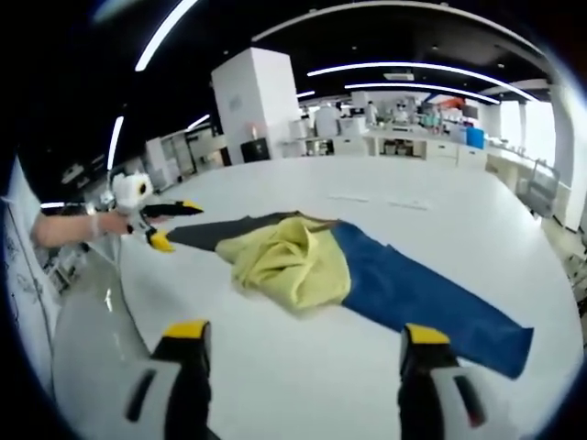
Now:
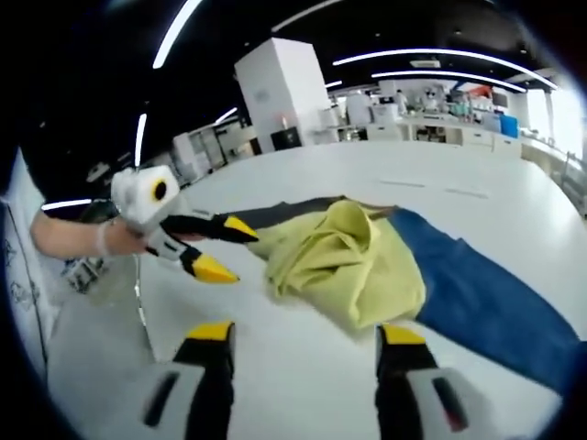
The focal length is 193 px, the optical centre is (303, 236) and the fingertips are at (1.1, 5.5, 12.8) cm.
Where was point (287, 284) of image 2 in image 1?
[249, 280]
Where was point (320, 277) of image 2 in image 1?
[272, 275]
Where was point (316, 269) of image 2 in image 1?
[269, 269]
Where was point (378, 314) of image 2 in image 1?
[311, 300]
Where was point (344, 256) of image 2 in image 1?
[289, 259]
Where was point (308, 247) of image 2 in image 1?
[262, 253]
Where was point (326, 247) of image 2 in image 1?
[275, 253]
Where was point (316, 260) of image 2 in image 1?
[268, 263]
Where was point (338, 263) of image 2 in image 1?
[285, 264]
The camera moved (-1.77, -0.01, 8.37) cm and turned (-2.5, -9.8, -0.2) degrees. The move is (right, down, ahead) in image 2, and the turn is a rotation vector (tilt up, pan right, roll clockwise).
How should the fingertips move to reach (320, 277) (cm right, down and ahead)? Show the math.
Same point in image 1: (272, 275)
Lens distortion: too large to triangulate
Estimated depth ≈ 21.9 cm
Right of the camera = (x - centre x) * depth / focal length = (320 - 303) * 21.9 / 193 = 1.9 cm
Down from the camera = (y - centre y) * depth / focal length = (277 - 236) * 21.9 / 193 = 4.7 cm
From the fingertips = (right, down, depth) - fingertips = (1.9, 4.7, 21.9) - (1.1, 5.5, 12.8) = (0.8, -0.8, 9.1) cm
Between the fingers? no
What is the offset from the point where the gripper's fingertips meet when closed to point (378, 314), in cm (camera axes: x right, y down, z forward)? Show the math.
Same point in image 1: (311, 300)
Lens distortion: too large to triangulate
Estimated depth ≈ 16.2 cm
Right of the camera ≈ 7.1 cm
Down from the camera ≈ 7.4 cm
From the fingertips = (right, down, depth) - fingertips = (7.1, 7.4, 16.2) - (1.1, 5.5, 12.8) = (6.0, 1.9, 3.4) cm
Between the fingers? no
